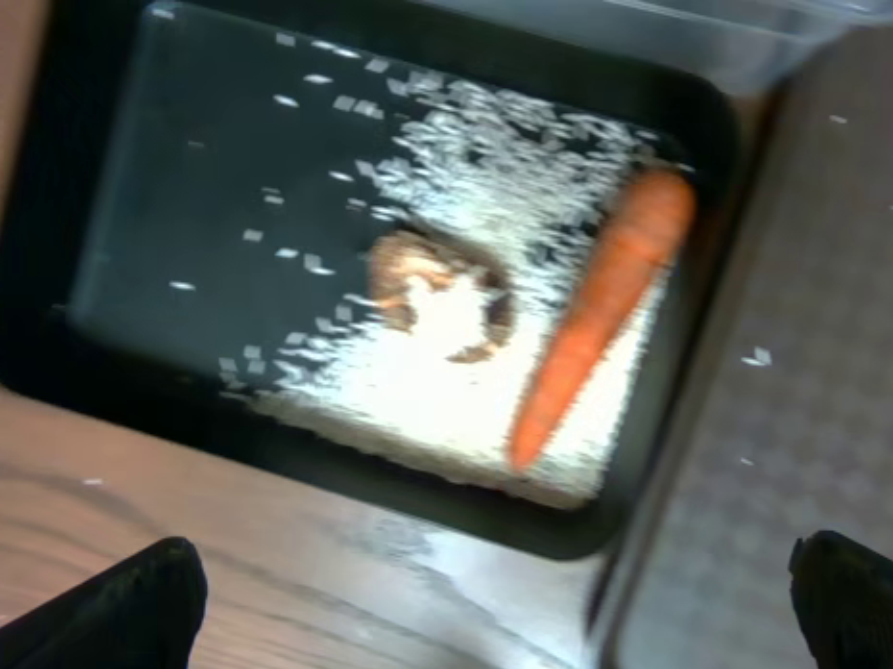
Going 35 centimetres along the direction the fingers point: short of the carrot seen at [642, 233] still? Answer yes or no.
no
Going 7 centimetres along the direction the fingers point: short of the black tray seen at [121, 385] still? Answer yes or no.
yes
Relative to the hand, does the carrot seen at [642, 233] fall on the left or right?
right
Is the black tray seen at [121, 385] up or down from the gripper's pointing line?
down
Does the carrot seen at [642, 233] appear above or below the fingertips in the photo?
above
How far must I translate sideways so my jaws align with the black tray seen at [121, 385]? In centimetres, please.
left by 17.0 centimetres
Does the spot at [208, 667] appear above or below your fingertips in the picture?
below
